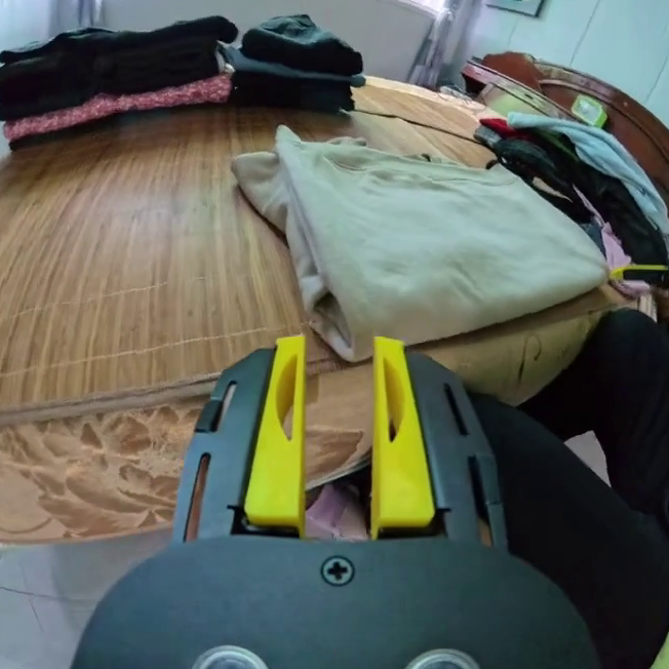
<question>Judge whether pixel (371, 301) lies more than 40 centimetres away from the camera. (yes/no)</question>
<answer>no</answer>
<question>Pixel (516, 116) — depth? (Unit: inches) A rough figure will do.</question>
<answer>around 35 inches</answer>
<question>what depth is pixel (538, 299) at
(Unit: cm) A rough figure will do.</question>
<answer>around 37 centimetres</answer>
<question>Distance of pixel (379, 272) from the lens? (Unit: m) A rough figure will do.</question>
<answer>around 0.30 metres</answer>
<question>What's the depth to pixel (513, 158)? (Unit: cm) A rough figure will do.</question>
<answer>around 84 centimetres</answer>
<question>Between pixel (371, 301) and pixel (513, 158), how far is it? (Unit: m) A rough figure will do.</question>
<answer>around 1.05 metres</answer>
